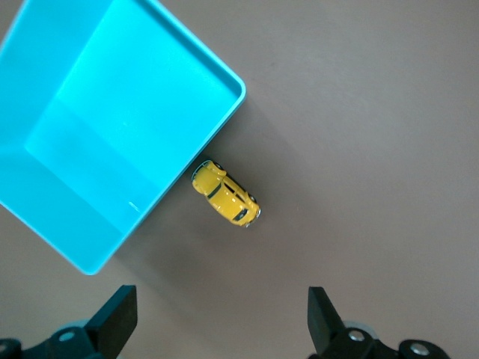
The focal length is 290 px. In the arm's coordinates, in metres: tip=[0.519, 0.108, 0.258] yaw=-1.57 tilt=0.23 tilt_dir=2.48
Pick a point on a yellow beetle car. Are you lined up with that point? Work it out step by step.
Yellow beetle car: at (225, 194)
Where the gripper would land: (261, 175)
Offset right in the image ≈ -0.047 m
Offset up in the image ≈ -0.019 m
Image right, in the arm's axes = (cos(yaw), sin(yaw)) = (cos(-1.57), sin(-1.57)) = (0.001, -1.000)
Image up, in the arm's axes = (-sin(yaw), cos(yaw)) = (1.000, 0.001)
Move = offset right · image right + offset up · image up = -0.047 · (0.001, -1.000) + (-0.019) · (1.000, 0.001) = (-0.019, 0.047) m
New position = tip + move = (0.519, 0.108) + (-0.019, 0.047) = (0.500, 0.155) m
Length of the move = √((-0.019)² + 0.047²) = 0.051 m
Lined up (within 0.02 m)? 0.051 ≥ 0.02, so no
